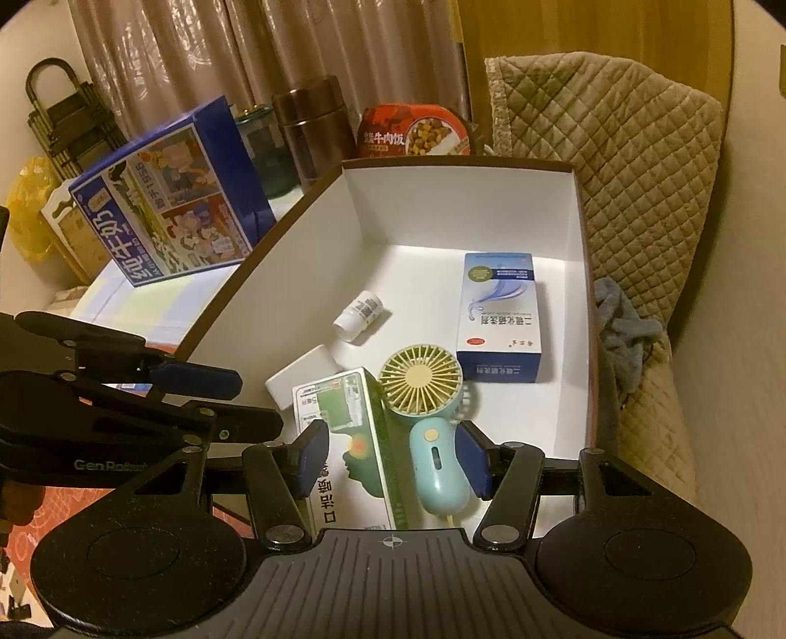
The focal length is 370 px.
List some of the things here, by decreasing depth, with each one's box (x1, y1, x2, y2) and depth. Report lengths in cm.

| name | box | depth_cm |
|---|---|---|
| glass jar | [236, 105, 299, 199] | 53.5 |
| brown metal canister | [273, 76, 358, 191] | 46.8 |
| beige quilted chair | [486, 52, 723, 503] | 42.1 |
| large white open box | [177, 157, 596, 527] | 41.0 |
| blue milk carton box | [69, 97, 276, 286] | 39.4 |
| white plastic bottle | [333, 290, 384, 342] | 33.5 |
| small white box | [265, 344, 341, 410] | 27.8 |
| blue milk carton box | [457, 253, 541, 382] | 26.6 |

